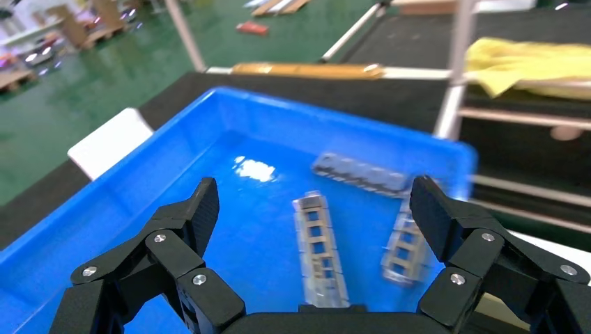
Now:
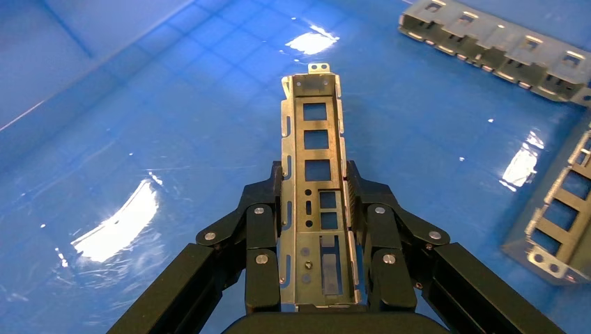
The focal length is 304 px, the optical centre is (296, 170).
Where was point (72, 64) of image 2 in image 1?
[126, 213]
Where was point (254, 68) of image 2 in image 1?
[240, 198]
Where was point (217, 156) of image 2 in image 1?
[230, 253]
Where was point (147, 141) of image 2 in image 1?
hidden
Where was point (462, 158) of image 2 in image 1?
[360, 230]
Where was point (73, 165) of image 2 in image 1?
hidden
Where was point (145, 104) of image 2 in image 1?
hidden
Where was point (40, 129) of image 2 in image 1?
hidden
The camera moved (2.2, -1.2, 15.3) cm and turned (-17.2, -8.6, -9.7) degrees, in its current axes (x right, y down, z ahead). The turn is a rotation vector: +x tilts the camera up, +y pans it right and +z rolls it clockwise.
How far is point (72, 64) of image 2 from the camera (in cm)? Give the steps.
Same point in image 1: (126, 213)
Lens distortion: small
With the camera's turn undone = (126, 213) rotated by (17.2, 8.6, 9.7) degrees = (183, 97)
Disparity in x = 183 − 72 = 111 px
Pixels from centre = 183 − 296 = -113 px
Depth = (focal length × move right − pixels from centre × move ahead) / disparity = (304 × 2.2 − (-113) × 15.3) / 111 = (668.8 − (-1728.9)) / 111 = 2397.7 / 111 = 21.6 cm
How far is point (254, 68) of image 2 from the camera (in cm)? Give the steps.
Same point in image 1: (240, 198)
Lens distortion: small
With the camera's turn undone = (240, 198) rotated by (17.2, 8.6, 9.7) degrees = (290, 100)
Disparity in x = 290 − 254 = 36 px
Pixels from centre = 290 − 296 = -6 px
Depth = (focal length × move right − pixels from centre × move ahead) / disparity = (304 × 2.2 − (-6) × 15.3) / 36 = (668.8 − (-91.8)) / 36 = 760.6 / 36 = 21.1 cm
